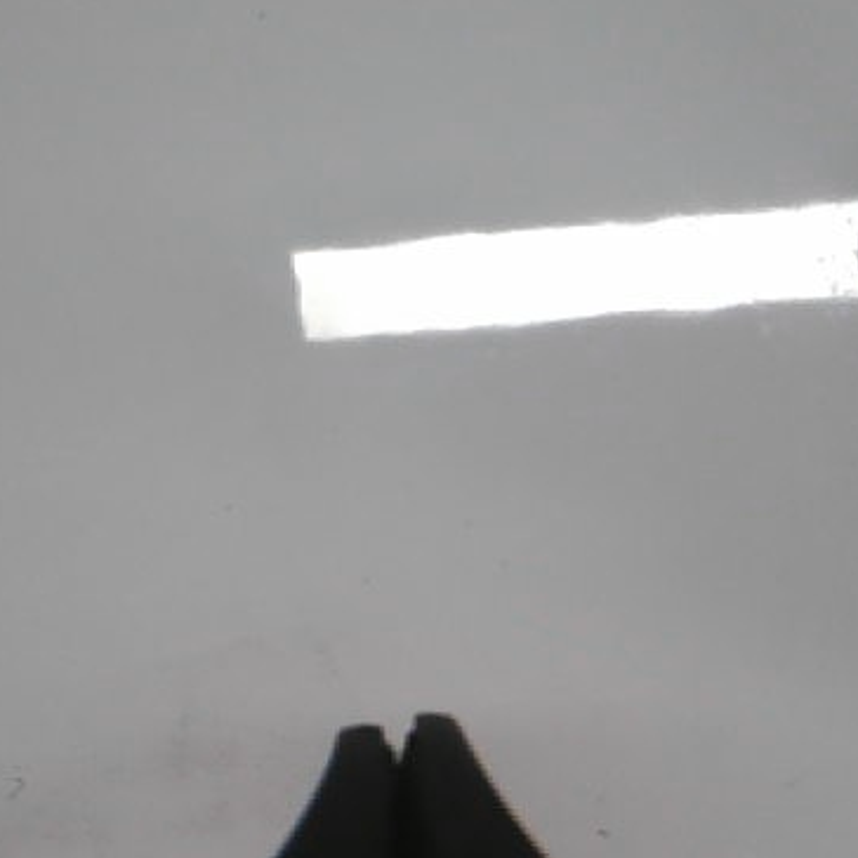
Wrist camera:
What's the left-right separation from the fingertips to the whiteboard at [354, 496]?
1.1 centimeters left

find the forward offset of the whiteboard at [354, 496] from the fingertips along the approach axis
around 15.4 centimeters

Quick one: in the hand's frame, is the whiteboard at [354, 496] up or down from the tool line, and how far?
2.4 centimeters down

